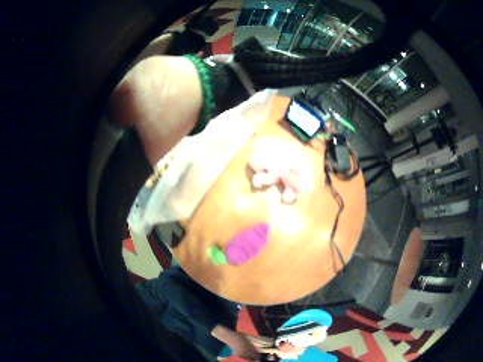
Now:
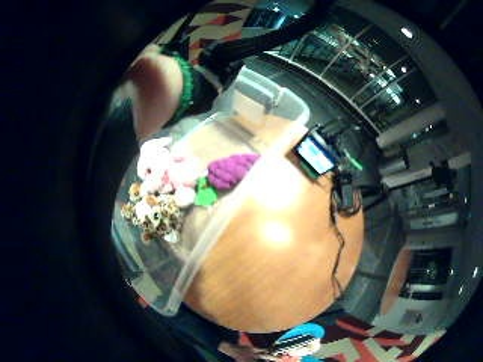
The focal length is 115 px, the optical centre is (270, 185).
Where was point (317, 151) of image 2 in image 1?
[304, 112]
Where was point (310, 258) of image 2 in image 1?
[305, 218]
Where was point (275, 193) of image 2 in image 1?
[267, 152]
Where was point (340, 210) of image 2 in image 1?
[336, 172]
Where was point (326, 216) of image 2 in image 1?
[321, 177]
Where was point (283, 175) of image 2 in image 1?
[274, 138]
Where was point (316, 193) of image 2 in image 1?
[309, 155]
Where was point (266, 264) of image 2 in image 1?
[257, 218]
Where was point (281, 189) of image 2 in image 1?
[273, 148]
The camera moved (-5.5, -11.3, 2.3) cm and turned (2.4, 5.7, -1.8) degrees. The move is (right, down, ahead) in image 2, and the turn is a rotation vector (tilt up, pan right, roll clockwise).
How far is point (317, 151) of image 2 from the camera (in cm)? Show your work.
Same point in image 1: (304, 112)
Lens distortion: too large to triangulate
Depth by eye ~ 30.1 cm
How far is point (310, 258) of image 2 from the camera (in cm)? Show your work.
Same point in image 1: (305, 218)
Lens distortion: too large to triangulate
Depth by eye ~ 29.8 cm
